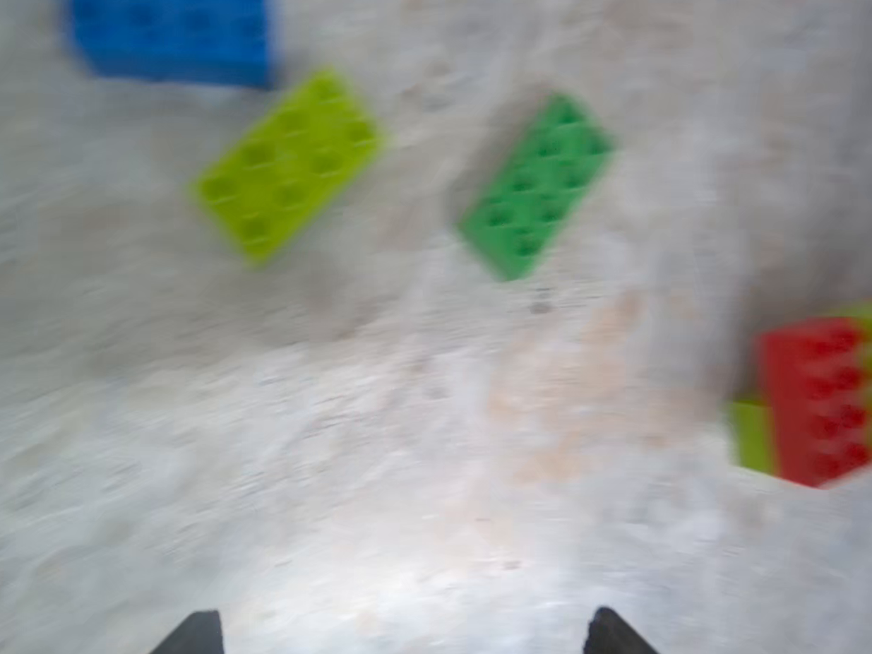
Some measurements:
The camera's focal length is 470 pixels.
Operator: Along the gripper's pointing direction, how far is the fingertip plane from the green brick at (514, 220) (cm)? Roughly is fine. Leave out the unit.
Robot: 12
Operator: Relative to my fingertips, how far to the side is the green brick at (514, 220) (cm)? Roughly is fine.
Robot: right 4
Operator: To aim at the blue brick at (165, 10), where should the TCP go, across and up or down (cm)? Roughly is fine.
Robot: left 7, then up 11
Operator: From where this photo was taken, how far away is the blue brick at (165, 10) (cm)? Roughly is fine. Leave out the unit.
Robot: 15
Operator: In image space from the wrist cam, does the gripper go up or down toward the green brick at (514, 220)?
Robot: up
